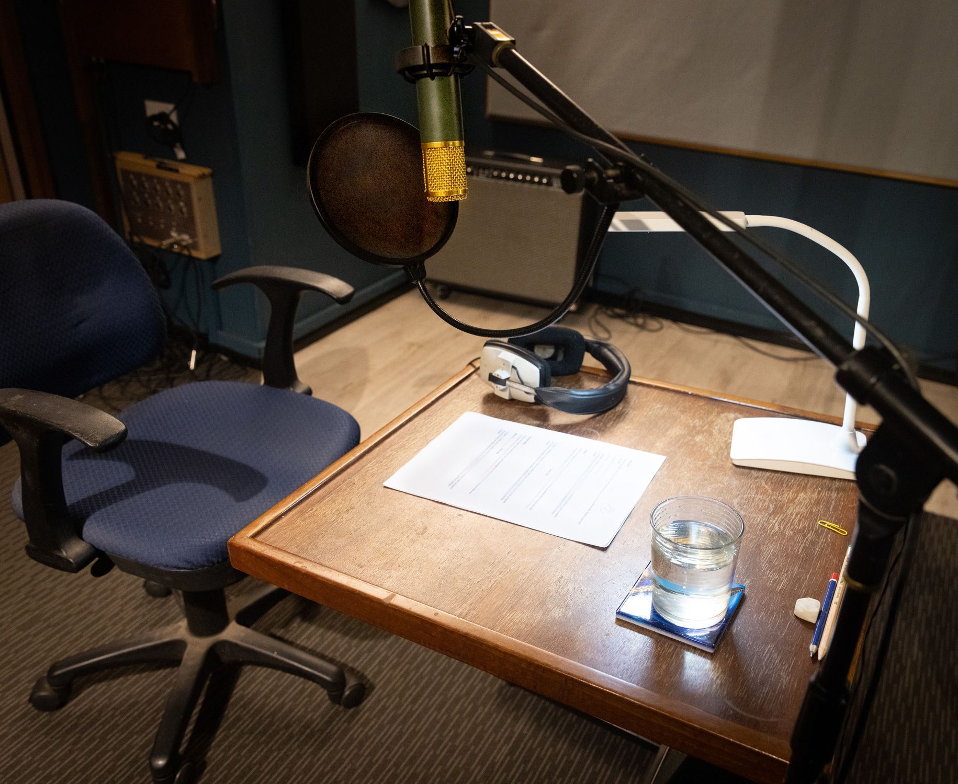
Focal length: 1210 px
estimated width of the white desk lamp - 0.7 feet
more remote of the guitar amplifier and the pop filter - the guitar amplifier
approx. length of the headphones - 0.7 feet
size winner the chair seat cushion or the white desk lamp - the chair seat cushion
